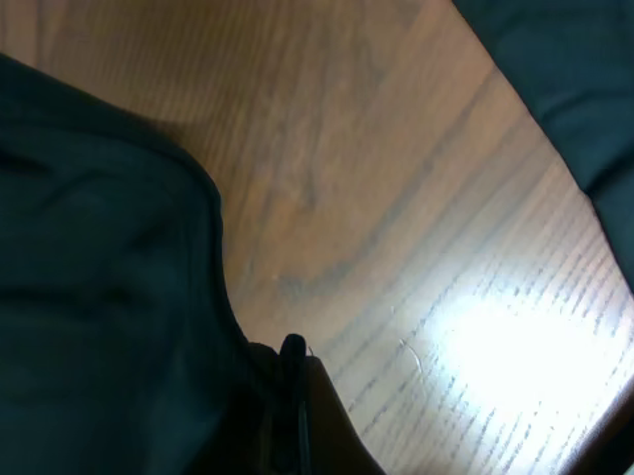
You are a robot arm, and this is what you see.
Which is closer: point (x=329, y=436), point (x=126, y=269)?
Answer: Should be point (x=329, y=436).
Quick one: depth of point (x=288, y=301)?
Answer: Its depth is about 25.4 cm.
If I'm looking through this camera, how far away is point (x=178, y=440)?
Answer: Point (x=178, y=440) sits about 27.7 cm away.
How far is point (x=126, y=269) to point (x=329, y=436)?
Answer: Best guess: 23.1 cm.
